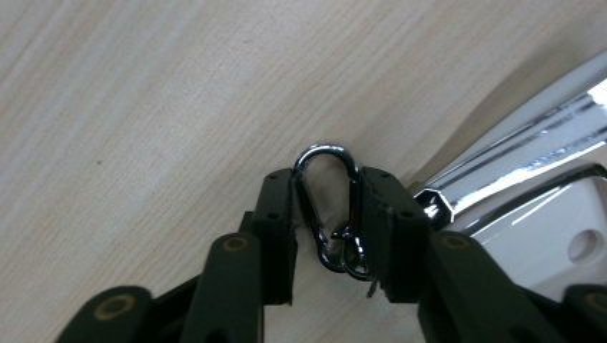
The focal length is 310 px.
**The small dark carabiner clip at 328,207 is how far from the camera? Use a full sentence.**
The distance from the camera to the small dark carabiner clip at 328,207 is 10.2 cm.

**The point at 332,219 is how far from the camera? Use a full sentence.**
The distance from the camera to the point at 332,219 is 10.4 cm.

**The point at 587,217 is how far from the camera? Use a full sentence.**
The distance from the camera to the point at 587,217 is 11.3 cm.

**The point at 20,182 is how far from the camera? Use a full sentence.**
The distance from the camera to the point at 20,182 is 11.0 cm.

**The point at 136,199 is how far from the camera? Use a full sentence.**
The distance from the camera to the point at 136,199 is 11.1 cm.

**The point at 410,112 is how far from the camera? Use a full sentence.**
The distance from the camera to the point at 410,112 is 10.6 cm.

**How far back from the lens is the point at 161,102? Use a full sentence.**
The distance from the camera to the point at 161,102 comes out to 10.5 cm.

